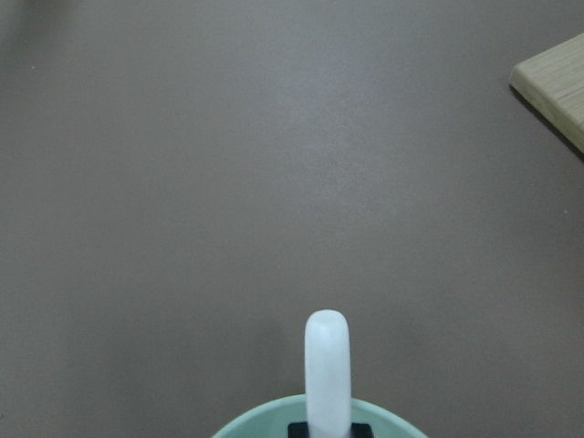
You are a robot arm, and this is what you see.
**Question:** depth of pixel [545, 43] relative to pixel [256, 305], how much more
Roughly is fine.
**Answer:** 0.06 m more distance.

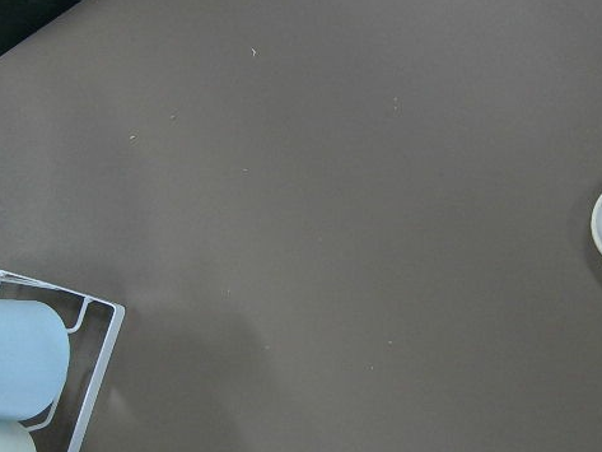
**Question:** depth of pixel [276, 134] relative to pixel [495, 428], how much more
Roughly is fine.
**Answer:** 0.08 m more distance.

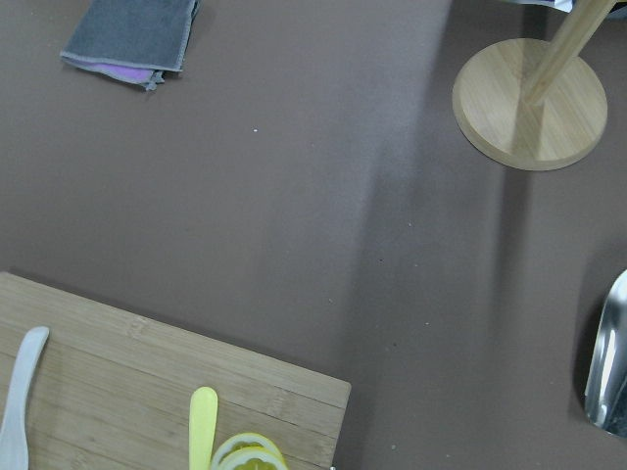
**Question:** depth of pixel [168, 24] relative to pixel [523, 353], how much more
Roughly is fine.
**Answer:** 0.12 m more distance.

